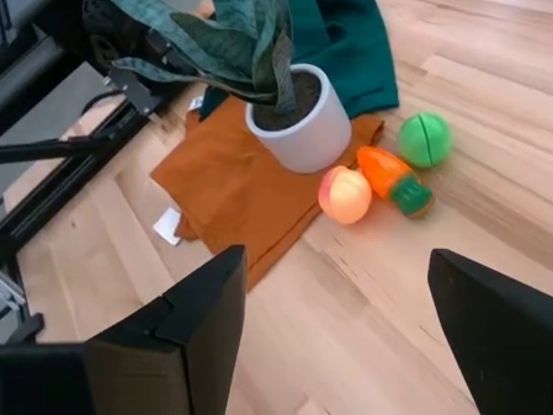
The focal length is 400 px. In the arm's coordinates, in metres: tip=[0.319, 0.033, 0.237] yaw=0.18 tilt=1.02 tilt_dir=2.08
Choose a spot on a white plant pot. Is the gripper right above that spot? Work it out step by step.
White plant pot: at (308, 144)
Where the gripper would land: (465, 384)
Gap right in the image ≈ -0.096 m
Gap up in the image ≈ 0.223 m
Image right, in the arm's axes = (cos(yaw), sin(yaw)) = (cos(0.18), sin(0.18)) = (0.984, 0.179)
Image up, in the arm's axes = (-sin(yaw), cos(yaw)) = (-0.179, 0.984)
Move = gap right * image right + gap up * image up = -0.096 * (0.984, 0.179) + 0.223 * (-0.179, 0.984) = (-0.134, 0.202) m
New position = tip + move = (0.319, 0.033) + (-0.134, 0.202) = (0.185, 0.235) m
Length of the move = sqrt((-0.134)^2 + 0.202^2) = 0.242 m
Lined up (within 0.02 m)? 0.242 >= 0.02, so no
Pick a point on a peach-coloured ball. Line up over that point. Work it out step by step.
Peach-coloured ball: at (344, 191)
Where the gripper would land: (465, 384)
Gap right in the image ≈ -0.064 m
Gap up in the image ≈ 0.160 m
Image right, in the arm's axes = (cos(yaw), sin(yaw)) = (cos(0.18), sin(0.18)) = (0.984, 0.179)
Image up, in the arm's axes = (-sin(yaw), cos(yaw)) = (-0.179, 0.984)
Move = gap right * image right + gap up * image up = -0.064 * (0.984, 0.179) + 0.160 * (-0.179, 0.984) = (-0.092, 0.146) m
New position = tip + move = (0.319, 0.033) + (-0.092, 0.146) = (0.227, 0.179) m
Length of the move = sqrt((-0.092)^2 + 0.146^2) = 0.173 m
Lined up before the move (within 0.02 m)? 0.173 >= 0.02, so no
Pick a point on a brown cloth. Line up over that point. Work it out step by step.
Brown cloth: at (248, 201)
Where the gripper would land: (465, 384)
Gap right in the image ≈ -0.192 m
Gap up in the image ≈ 0.204 m
Image right, in the arm's axes = (cos(yaw), sin(yaw)) = (cos(0.18), sin(0.18)) = (0.984, 0.179)
Image up, in the arm's axes = (-sin(yaw), cos(yaw)) = (-0.179, 0.984)
Move = gap right * image right + gap up * image up = -0.192 * (0.984, 0.179) + 0.204 * (-0.179, 0.984) = (-0.225, 0.166) m
New position = tip + move = (0.319, 0.033) + (-0.225, 0.166) = (0.094, 0.199) m
Length of the move = sqrt((-0.225)^2 + 0.166^2) = 0.280 m
Lined up before the move (within 0.02 m)? 0.280 >= 0.02, so no
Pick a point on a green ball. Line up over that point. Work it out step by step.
Green ball: at (424, 136)
Where the gripper would land: (465, 384)
Gap right in the image ≈ 0.015 m (measured in the arm's xy plane; from this camera angle, the point appears left of the landing spot)
Gap up in the image ≈ 0.198 m
Image right, in the arm's axes = (cos(yaw), sin(yaw)) = (cos(0.18), sin(0.18)) = (0.984, 0.179)
Image up, in the arm's axes = (-sin(yaw), cos(yaw)) = (-0.179, 0.984)
Move = gap right * image right + gap up * image up = 0.015 * (0.984, 0.179) + 0.198 * (-0.179, 0.984) = (-0.021, 0.198) m
New position = tip + move = (0.319, 0.033) + (-0.021, 0.198) = (0.298, 0.231) m
Length of the move = sqrt((-0.021)^2 + 0.198^2) = 0.199 m
Lined up before the move (within 0.02 m)? 0.199 >= 0.02, so no
